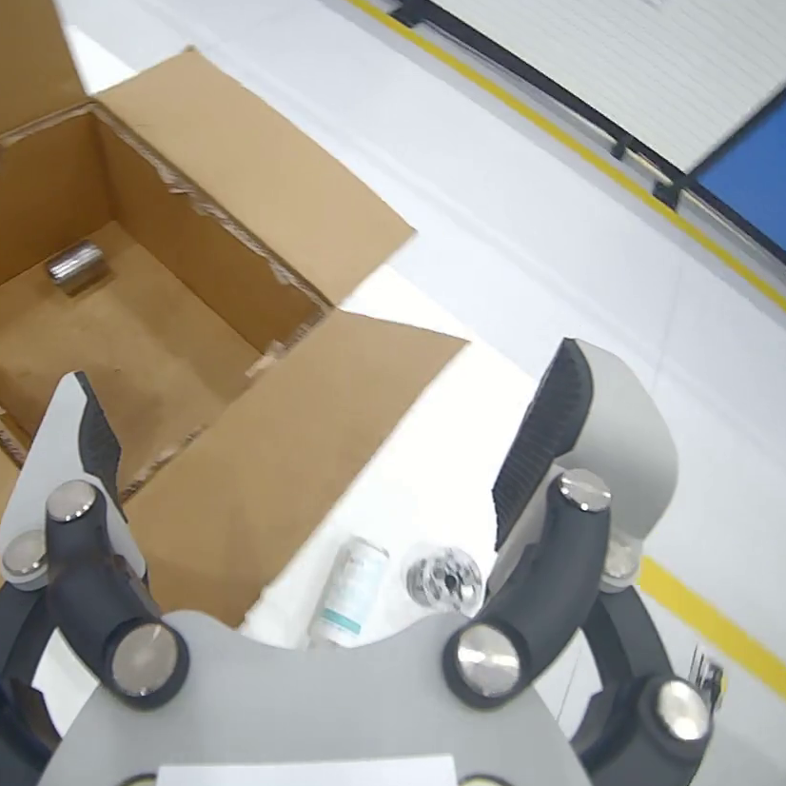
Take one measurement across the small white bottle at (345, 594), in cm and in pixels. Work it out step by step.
True size ≈ 4.6 cm
Edges: (324, 586), (373, 606)
Size in the image = √((373 − 324)² + (606 − 586)²) = 53 px
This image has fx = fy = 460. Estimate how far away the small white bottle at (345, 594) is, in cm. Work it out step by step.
Distance = focal length × true size / size in the image = 460 × 4.6 / 53 = 39.9 cm
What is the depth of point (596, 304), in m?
1.60
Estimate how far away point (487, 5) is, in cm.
199.5
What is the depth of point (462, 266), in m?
1.50
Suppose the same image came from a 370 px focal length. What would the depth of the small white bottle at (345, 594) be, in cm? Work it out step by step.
Distance = focal length × true size / size in the image = 370 × 4.6 / 53 = 32.1 cm
